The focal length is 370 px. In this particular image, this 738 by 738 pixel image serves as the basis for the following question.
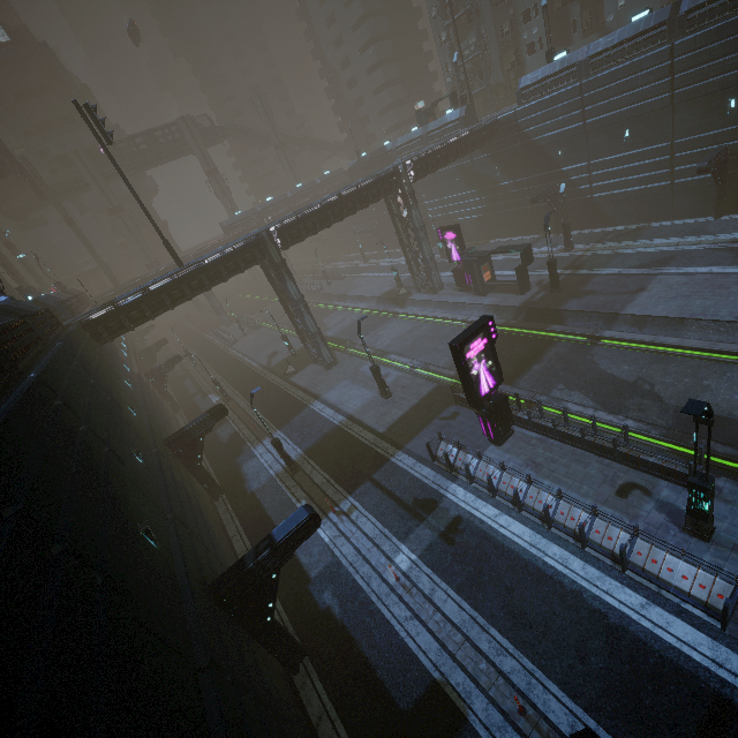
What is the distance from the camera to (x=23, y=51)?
5812cm

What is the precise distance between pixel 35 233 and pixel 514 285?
264 feet

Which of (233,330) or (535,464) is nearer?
(535,464)

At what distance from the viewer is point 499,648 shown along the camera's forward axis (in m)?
11.0

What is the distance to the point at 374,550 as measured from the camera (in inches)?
604

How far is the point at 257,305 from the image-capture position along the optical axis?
7050 cm

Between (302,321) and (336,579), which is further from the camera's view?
(302,321)

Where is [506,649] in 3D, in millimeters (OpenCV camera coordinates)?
(4070, 8293, 10898)

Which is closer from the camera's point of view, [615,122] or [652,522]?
[652,522]

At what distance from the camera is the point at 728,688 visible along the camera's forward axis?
867 centimetres

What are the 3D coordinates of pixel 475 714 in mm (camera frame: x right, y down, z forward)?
(2888, 9352, 9992)

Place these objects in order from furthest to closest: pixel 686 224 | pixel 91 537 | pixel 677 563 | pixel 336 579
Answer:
1. pixel 686 224
2. pixel 336 579
3. pixel 677 563
4. pixel 91 537

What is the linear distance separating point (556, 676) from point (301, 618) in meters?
8.79

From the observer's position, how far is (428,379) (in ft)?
85.8

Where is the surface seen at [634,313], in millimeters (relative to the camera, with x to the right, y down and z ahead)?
(15757, -3315, 21875)

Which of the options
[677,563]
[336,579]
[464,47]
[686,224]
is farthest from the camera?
[464,47]

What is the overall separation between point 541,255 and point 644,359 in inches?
698

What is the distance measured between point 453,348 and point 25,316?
57.2 ft

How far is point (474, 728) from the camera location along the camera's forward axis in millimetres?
9773

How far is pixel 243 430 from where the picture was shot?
2845 centimetres

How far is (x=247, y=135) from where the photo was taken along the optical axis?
67.2m

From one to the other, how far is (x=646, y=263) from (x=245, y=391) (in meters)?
33.8

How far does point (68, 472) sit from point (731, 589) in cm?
1622
